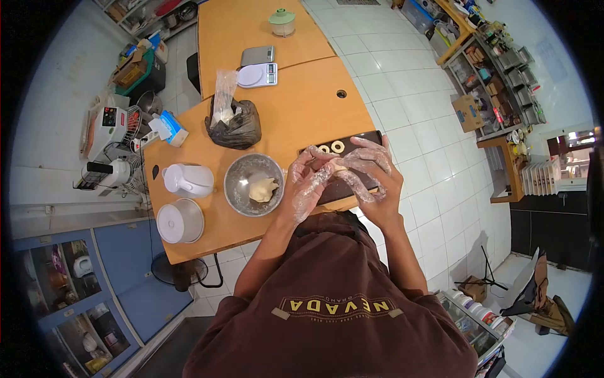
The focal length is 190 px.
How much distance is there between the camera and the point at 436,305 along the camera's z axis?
261 millimetres

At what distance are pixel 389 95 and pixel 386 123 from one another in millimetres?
314

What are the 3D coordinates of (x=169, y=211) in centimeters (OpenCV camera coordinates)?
(-56.4, 6.3, 65.8)

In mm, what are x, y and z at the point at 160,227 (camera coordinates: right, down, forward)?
(-628, 136, 656)

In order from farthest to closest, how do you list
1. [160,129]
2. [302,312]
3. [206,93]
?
[206,93]
[160,129]
[302,312]

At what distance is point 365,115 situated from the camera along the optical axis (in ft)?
2.560

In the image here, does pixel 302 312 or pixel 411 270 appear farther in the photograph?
pixel 411 270

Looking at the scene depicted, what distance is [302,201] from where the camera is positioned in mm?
304

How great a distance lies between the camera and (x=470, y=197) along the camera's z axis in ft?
4.673

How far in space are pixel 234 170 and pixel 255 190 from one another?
119 mm

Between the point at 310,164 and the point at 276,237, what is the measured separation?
0.145 metres

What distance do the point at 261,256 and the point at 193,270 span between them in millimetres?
1353

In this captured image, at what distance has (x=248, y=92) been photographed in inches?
30.76

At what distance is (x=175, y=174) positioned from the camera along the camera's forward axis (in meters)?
0.586

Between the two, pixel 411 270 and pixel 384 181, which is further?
pixel 411 270

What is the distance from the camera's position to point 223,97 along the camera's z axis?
28.07 inches

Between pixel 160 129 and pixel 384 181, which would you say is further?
pixel 160 129

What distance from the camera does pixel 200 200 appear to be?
799 mm

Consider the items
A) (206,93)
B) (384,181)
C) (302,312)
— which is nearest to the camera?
(302,312)

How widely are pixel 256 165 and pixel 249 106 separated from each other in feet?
0.810

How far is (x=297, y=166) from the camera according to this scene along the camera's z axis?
0.316 m

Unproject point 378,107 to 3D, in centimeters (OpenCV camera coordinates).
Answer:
(63.4, -77.5, 148.6)

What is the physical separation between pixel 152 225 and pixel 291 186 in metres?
1.327
